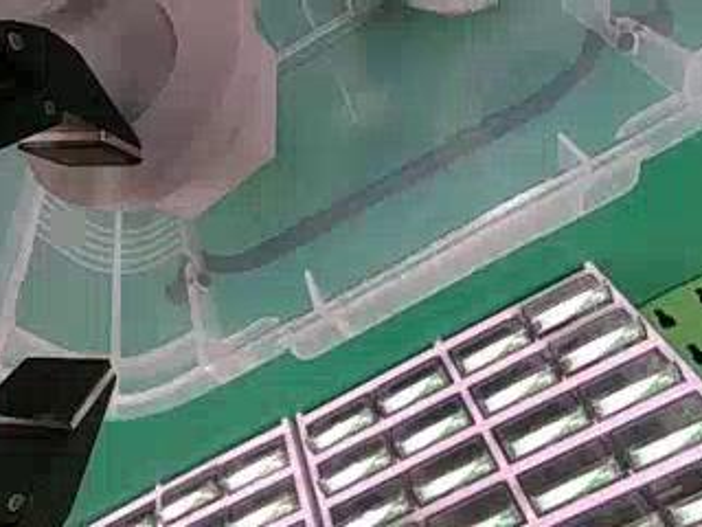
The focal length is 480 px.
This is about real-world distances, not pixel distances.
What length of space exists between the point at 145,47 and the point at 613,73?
0.160 m

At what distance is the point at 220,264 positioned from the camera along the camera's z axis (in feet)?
0.612

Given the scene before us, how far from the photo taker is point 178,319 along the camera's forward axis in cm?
17.1

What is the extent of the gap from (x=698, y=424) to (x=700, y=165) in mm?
212

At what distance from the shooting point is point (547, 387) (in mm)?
405

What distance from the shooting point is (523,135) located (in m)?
0.167

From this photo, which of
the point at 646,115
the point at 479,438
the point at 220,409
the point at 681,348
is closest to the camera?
the point at 646,115

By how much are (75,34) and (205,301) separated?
0.100 meters

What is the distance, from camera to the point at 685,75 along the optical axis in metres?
0.148

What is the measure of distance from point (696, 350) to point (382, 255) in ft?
1.698

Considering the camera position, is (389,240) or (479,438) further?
(479,438)

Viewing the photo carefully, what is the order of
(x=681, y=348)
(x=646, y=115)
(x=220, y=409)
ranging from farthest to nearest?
(x=681, y=348) → (x=220, y=409) → (x=646, y=115)

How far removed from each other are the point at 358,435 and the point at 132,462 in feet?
0.749

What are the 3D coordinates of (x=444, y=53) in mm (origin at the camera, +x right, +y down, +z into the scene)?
(39, -89, 201)

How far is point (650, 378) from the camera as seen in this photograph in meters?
0.376

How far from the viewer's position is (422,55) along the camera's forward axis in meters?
0.204

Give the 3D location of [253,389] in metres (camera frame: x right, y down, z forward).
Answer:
(-0.092, 0.118, 0.441)

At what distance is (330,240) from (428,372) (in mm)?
315

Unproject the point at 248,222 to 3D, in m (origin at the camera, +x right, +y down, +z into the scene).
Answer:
(-0.042, -0.016, 0.192)

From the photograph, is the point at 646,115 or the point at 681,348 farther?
the point at 681,348

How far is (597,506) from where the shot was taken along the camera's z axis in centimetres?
34.5

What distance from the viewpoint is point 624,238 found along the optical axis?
17.17 inches

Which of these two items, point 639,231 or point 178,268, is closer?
point 178,268
